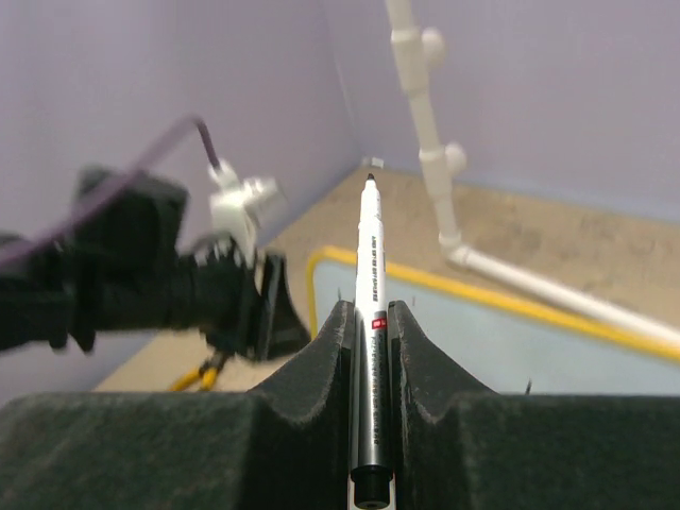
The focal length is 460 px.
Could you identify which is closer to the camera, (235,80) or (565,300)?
(565,300)

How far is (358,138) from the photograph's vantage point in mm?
1001

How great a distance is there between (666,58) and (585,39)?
10.3 cm

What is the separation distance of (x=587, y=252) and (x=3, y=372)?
80.9 cm

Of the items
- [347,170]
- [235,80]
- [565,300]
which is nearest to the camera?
[565,300]

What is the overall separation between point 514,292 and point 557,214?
0.184m

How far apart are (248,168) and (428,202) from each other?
0.326 metres

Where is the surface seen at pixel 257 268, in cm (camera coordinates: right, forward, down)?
(-7.2, 41.4, 1.2)

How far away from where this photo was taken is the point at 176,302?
36.6 cm

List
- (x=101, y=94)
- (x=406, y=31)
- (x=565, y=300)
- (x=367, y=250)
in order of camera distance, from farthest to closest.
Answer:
(x=101, y=94)
(x=565, y=300)
(x=406, y=31)
(x=367, y=250)

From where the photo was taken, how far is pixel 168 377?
2.197ft

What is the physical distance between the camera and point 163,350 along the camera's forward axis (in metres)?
0.720

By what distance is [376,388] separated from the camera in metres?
0.111

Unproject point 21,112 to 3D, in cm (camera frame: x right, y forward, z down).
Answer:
(-38.2, 58.5, -17.2)

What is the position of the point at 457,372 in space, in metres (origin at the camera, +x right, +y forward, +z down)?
(0.023, 0.089, 0.023)

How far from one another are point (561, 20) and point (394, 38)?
27.4cm

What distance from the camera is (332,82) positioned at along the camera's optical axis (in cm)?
91.8

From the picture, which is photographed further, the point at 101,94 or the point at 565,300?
the point at 101,94

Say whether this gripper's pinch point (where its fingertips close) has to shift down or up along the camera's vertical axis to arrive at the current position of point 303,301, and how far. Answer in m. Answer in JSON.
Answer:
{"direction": "down", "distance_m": 0.043}

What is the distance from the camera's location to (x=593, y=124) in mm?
650

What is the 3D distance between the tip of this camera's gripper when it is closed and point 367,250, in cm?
3.4

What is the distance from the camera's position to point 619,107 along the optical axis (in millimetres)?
612

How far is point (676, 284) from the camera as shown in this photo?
0.537m

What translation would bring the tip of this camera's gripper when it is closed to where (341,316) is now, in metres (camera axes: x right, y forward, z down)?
(-0.010, -0.015, -0.011)

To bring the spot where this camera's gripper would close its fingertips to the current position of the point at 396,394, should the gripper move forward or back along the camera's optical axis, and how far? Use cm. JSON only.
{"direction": "back", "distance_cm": 3.5}

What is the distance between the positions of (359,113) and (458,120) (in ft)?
0.762
